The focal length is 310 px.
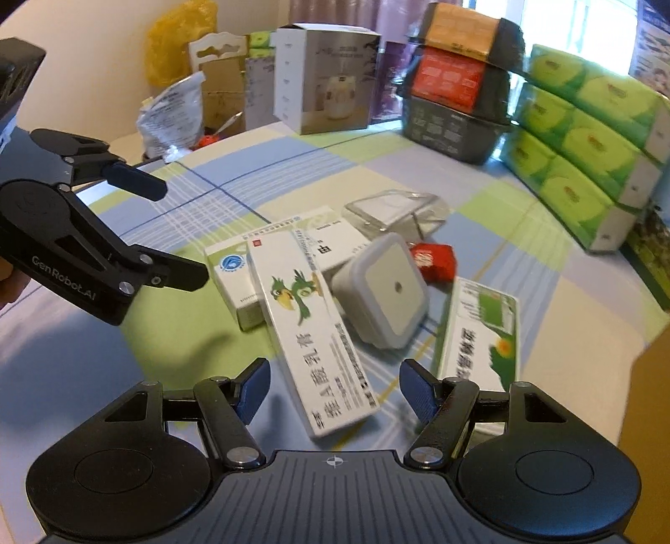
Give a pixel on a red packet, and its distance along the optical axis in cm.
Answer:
(434,262), 24.4 cm

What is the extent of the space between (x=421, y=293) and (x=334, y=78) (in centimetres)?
38.4

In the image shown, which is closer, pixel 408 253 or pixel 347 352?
pixel 347 352

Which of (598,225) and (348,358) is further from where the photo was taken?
(598,225)

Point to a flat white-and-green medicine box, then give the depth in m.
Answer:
[235, 272], 0.215 m

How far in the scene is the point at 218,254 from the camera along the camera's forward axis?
22.7 centimetres

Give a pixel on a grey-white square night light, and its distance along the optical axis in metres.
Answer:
(385, 289), 0.196 metres

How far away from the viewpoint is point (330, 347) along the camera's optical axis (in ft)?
0.547

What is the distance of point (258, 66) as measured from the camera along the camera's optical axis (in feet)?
2.915

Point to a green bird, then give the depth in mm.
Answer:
(310, 331), 169 mm

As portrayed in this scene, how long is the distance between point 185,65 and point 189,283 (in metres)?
1.411

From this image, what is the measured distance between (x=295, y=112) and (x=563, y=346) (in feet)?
1.585

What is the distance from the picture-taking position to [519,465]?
0.048 m

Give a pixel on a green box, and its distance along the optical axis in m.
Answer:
[482,331], 0.187 m

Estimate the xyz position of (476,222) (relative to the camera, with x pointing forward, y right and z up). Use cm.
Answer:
(33.0, 16.4, 7.7)

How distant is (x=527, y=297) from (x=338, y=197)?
22.2cm

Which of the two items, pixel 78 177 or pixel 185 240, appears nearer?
pixel 78 177

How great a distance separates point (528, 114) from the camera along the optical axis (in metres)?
0.384

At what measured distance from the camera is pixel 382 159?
418mm

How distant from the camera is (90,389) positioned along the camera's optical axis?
16.0 centimetres

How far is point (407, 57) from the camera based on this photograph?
446mm

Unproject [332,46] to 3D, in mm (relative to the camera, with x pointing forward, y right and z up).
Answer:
(363, -1, 359)
